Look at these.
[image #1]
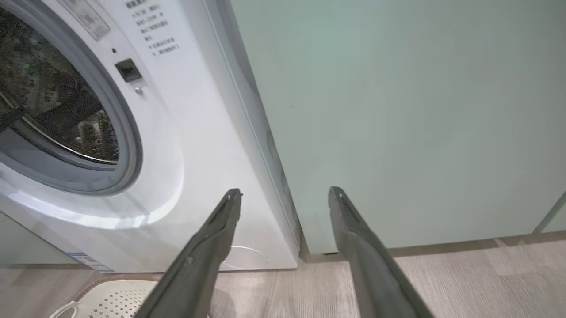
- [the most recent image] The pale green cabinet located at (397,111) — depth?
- 23.3 centimetres
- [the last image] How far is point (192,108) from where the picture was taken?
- 23.7 centimetres
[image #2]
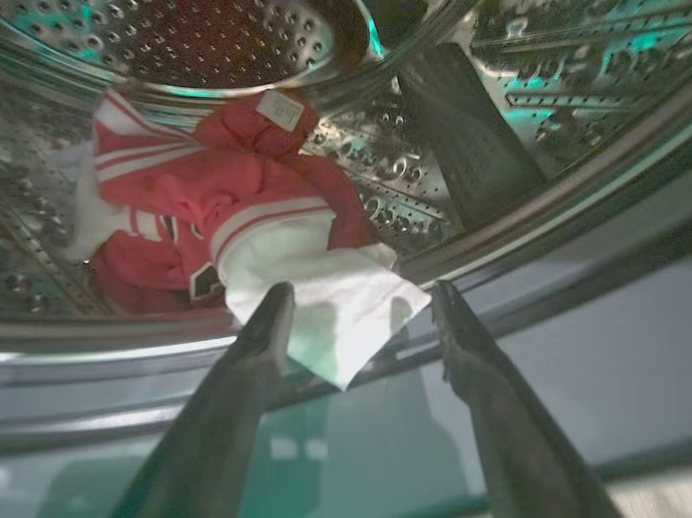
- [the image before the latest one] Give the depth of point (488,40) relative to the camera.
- 18.5 centimetres
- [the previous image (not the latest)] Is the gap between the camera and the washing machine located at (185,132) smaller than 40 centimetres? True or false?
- true
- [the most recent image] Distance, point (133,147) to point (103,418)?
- 16.2 centimetres
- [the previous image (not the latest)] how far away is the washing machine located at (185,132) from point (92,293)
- 45.7 centimetres
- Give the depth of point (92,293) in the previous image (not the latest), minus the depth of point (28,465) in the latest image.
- 31.0 centimetres
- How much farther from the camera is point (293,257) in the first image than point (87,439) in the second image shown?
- 31.4 centimetres
